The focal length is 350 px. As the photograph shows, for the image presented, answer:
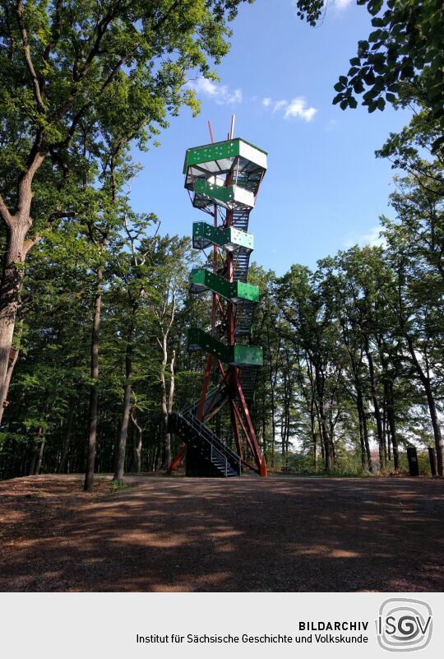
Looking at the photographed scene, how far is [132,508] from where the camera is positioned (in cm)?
820

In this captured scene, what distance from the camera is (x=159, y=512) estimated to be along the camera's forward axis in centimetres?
757

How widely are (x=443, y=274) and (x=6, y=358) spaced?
60.7ft

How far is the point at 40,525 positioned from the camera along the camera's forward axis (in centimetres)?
765

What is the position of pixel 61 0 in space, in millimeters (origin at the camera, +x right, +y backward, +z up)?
(-4361, -9602, 8923)

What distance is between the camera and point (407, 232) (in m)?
19.5

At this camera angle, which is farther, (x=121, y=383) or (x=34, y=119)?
(x=121, y=383)

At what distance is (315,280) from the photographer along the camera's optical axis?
91.8 feet

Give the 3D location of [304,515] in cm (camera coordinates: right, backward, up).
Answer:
(161, -690, -362)

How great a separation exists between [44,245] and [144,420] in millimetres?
27426

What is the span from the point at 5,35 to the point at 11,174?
5.98 m

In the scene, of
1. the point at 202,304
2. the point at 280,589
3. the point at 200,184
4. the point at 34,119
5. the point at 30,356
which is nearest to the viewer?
the point at 280,589

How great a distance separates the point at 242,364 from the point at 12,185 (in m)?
12.9

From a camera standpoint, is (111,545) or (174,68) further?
(174,68)

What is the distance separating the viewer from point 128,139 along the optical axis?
13.5 metres

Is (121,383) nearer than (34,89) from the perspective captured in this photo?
No

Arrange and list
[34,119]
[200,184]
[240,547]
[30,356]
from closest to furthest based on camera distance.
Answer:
[240,547], [34,119], [200,184], [30,356]

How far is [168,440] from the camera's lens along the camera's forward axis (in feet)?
75.8

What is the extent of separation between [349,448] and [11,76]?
31450 mm

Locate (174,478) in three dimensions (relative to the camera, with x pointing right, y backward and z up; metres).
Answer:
(-2.15, -16.06, -6.75)

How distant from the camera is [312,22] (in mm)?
5031

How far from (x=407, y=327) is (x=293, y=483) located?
46.7 feet

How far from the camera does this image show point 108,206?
1153 cm
